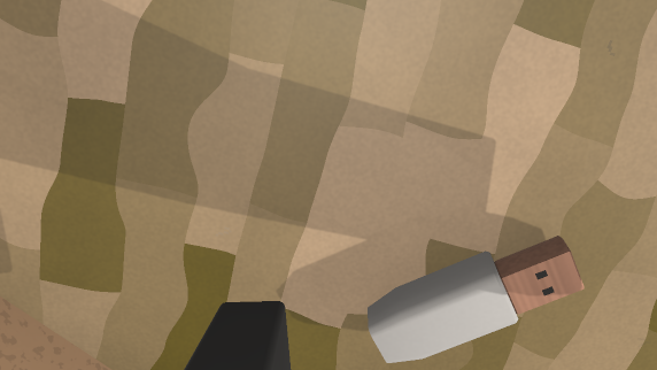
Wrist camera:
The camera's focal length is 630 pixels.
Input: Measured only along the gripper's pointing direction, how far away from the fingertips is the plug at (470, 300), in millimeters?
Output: Approx. 15 mm.
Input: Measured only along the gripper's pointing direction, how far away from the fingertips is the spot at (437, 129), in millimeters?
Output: Approx. 24 mm.
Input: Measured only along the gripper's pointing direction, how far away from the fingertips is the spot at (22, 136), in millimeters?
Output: Approx. 23 mm.
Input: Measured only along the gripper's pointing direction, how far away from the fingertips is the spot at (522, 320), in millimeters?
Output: Approx. 26 mm.
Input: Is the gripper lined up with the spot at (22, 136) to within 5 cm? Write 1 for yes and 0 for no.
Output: 0
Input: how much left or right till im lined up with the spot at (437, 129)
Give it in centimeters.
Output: I'd say 1.3 cm to the left.
